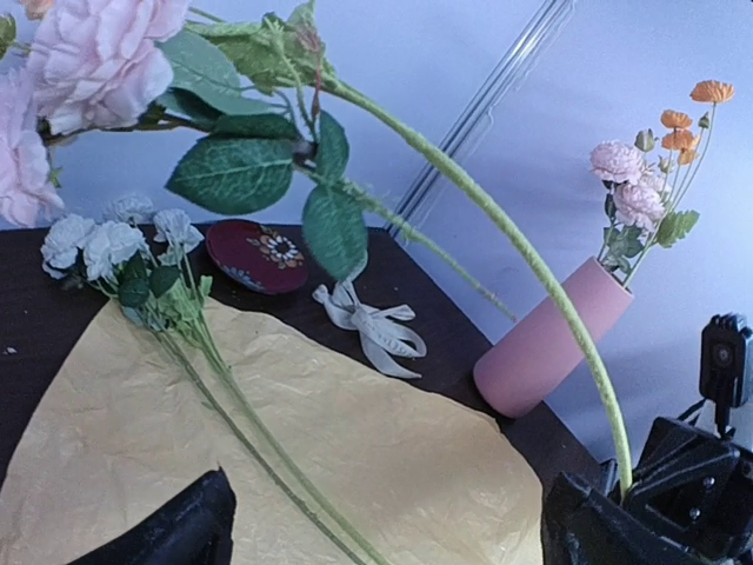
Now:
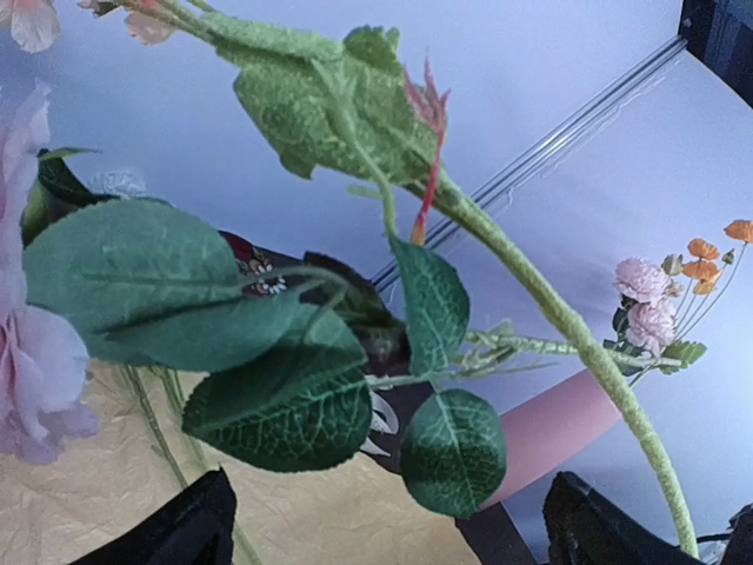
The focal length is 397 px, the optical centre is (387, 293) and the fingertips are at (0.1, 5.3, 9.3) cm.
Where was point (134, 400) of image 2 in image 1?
[181, 370]
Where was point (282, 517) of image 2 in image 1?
[326, 442]
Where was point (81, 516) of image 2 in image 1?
[153, 467]
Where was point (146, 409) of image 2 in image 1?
[191, 373]
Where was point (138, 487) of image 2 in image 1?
[197, 436]
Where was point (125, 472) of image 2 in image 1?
[184, 428]
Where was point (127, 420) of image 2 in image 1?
[178, 387]
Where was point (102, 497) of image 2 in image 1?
[168, 451]
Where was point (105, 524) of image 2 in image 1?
[173, 470]
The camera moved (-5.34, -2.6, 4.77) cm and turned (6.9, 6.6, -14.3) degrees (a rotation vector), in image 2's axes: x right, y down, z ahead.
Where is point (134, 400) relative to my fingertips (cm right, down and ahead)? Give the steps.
In image 1: (181, 370)
Lens distortion: too large to triangulate
Depth ≈ 26.1 cm
Right of the camera ≈ -19.8 cm
Down from the camera ≈ 8.4 cm
Offset = (right, down, depth) - fingertips = (-19.8, 8.4, 26.1) - (0.1, 5.3, 9.3) = (-19.9, 3.1, 16.8) cm
Between the fingers? no
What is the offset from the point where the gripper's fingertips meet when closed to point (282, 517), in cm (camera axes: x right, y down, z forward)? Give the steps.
In image 1: (326, 442)
Lens distortion: too large to triangulate
Depth ≈ 30.1 cm
Right of the camera ≈ -9.1 cm
Down from the camera ≈ 19.5 cm
Offset = (right, down, depth) - fingertips = (-9.1, 19.5, 30.1) - (0.1, 5.3, 9.3) = (-9.2, 14.2, 20.8) cm
Between the fingers? no
